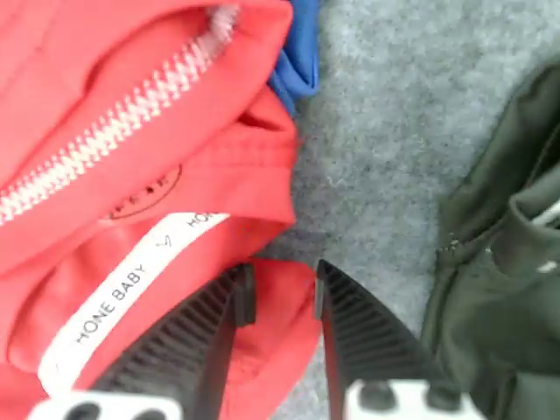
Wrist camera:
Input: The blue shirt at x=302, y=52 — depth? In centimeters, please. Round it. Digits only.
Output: 10
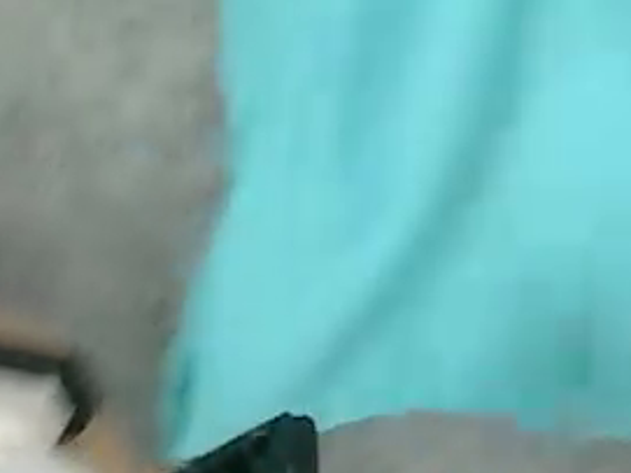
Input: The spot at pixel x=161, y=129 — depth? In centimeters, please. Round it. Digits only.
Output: 20
